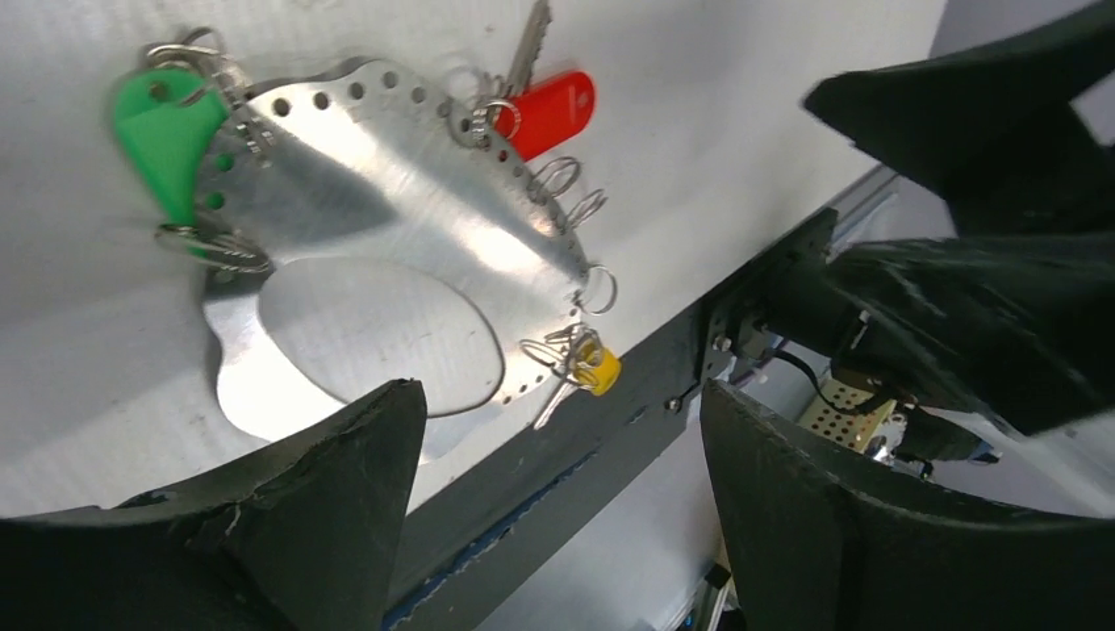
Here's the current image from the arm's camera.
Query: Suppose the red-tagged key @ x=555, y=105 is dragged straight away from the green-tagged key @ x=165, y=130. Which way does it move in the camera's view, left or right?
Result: right
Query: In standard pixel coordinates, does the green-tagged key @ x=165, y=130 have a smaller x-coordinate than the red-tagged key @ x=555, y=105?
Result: yes
